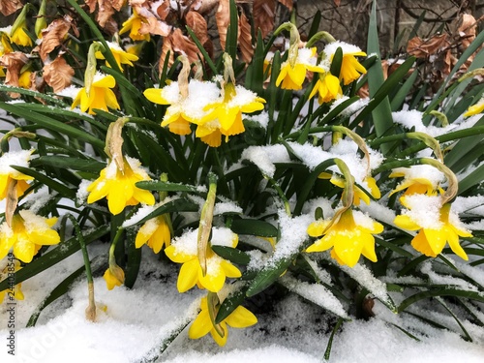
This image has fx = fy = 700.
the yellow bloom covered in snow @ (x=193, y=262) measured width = 5 centimetres
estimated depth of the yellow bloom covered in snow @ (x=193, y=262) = 50 centimetres
